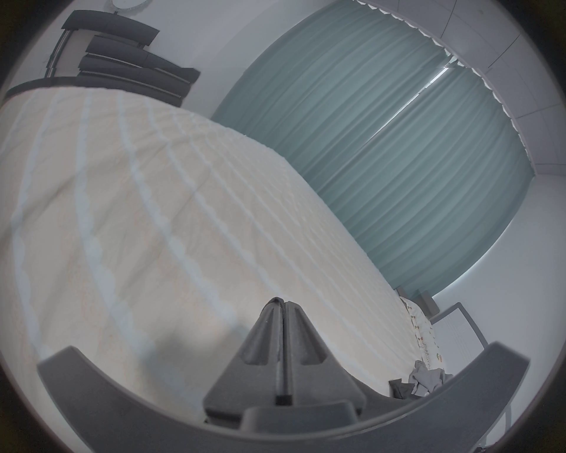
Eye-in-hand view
From this vantage point, how far off is the point at [148, 216]? (Unit: mm) Roughly is fine.
about 127 millimeters
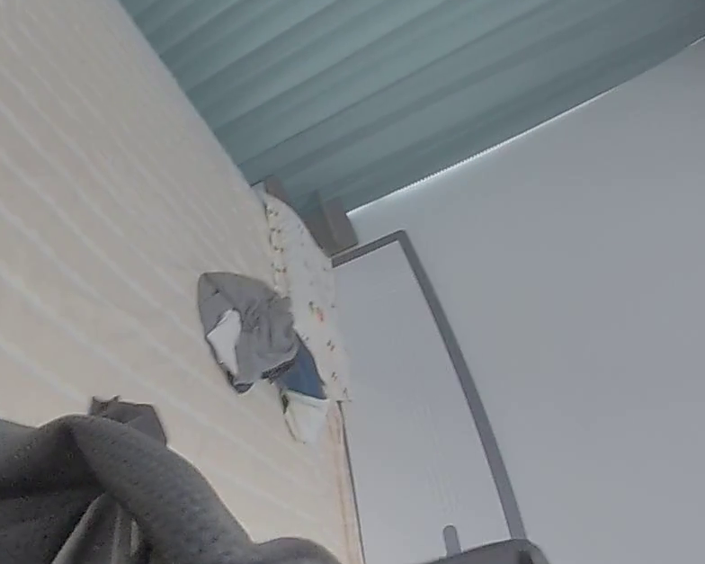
From this vantage point, how far off is the point at [388, 326]? (Unit: mm) Roughly is fine.
about 1752 millimeters
